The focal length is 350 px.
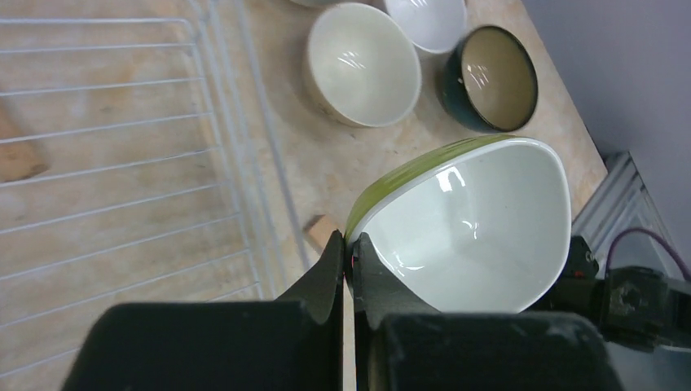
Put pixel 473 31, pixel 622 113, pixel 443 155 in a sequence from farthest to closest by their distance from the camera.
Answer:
pixel 622 113
pixel 473 31
pixel 443 155

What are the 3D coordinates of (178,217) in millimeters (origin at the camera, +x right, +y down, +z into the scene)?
(-148, 18, 300)

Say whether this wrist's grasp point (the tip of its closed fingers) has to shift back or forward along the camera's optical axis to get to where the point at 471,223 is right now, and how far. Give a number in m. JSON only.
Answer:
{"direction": "forward", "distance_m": 0.044}

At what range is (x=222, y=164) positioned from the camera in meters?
0.319

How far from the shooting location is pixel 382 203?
0.128 meters

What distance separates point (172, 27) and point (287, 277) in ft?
0.820

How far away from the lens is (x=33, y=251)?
255mm

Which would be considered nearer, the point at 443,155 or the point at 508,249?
the point at 443,155

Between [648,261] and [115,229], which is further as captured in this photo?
[648,261]

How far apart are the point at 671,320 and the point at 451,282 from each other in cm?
33.4

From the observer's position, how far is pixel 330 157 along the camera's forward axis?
0.368 meters

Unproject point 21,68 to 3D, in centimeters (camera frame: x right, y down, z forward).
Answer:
(-24.8, -9.5, 26.2)

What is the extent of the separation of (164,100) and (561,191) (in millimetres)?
306

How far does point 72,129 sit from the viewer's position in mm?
272

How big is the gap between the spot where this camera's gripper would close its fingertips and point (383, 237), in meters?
0.034

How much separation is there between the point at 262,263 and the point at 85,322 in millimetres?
139

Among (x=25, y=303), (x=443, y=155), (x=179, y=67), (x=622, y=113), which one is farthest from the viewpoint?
(x=622, y=113)

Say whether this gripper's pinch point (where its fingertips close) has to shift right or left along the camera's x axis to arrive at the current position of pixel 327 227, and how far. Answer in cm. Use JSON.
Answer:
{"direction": "left", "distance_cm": 2.4}

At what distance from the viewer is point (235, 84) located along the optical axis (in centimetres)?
33.1

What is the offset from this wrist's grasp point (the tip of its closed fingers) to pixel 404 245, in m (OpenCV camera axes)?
(0.028, 0.007, 0.039)

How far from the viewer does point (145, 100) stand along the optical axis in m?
0.296

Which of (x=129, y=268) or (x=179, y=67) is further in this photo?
(x=179, y=67)

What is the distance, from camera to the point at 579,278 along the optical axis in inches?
18.18

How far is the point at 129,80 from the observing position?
11.50 inches

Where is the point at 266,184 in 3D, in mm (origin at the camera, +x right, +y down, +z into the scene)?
(-81, -11, 336)

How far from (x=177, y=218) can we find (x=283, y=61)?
183 mm

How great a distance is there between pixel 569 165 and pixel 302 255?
1.487 feet
